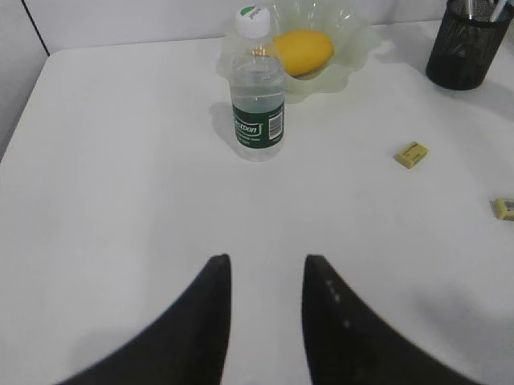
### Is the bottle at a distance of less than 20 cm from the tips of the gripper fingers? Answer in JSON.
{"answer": false}

